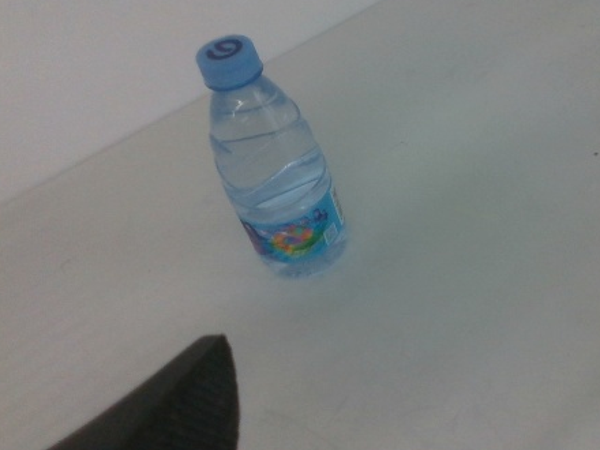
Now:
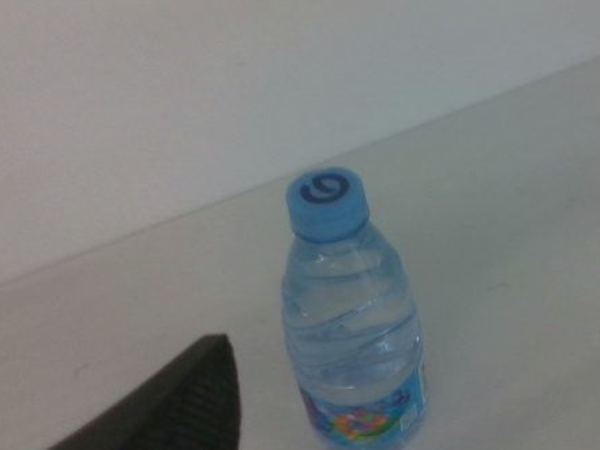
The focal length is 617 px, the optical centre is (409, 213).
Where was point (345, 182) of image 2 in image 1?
[239, 43]
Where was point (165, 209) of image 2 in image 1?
[108, 134]
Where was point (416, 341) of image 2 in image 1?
[323, 168]
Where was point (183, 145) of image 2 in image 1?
[112, 73]
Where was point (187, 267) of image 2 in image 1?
[138, 177]
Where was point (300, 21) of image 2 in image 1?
out of view
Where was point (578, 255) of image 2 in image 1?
[462, 109]
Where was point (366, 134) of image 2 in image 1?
[274, 45]
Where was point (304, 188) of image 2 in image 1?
[209, 52]
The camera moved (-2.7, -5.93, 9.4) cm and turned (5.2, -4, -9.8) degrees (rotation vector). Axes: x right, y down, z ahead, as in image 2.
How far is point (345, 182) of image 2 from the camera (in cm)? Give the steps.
In image 1: (239, 43)
Lens distortion: small
Corrected for the turn = (239, 43) rotated by (-5.2, 4, 9.8) degrees = (313, 82)
Shift in y = 82 - 182 = -100 px
Pixels from centre = 82 - 213 = -131 px
Depth = (focal length · move down - pixels from centre · move ahead) / shift = (617 · (-5.93) - (-131) · 9.4) / (-100) = (-3658.81 - (-1231.4)) / (-100) = -2427.41 / (-100) = 24.3 cm
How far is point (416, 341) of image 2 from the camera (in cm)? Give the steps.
In image 1: (323, 168)
Lens distortion: small
Corrected for the turn = (323, 168) rotated by (-5.2, 4, 9.8) degrees = (371, 214)
Shift in y = 214 - 341 = -127 px
Pixels from centre = 214 - 213 = 1 px
Depth = (focal length · move down - pixels from centre · move ahead) / shift = (617 · (-5.93) - 1 · 9.4) / (-127) = (-3658.81 - 9.4) / (-127) = -3668.21 / (-127) = 28.9 cm
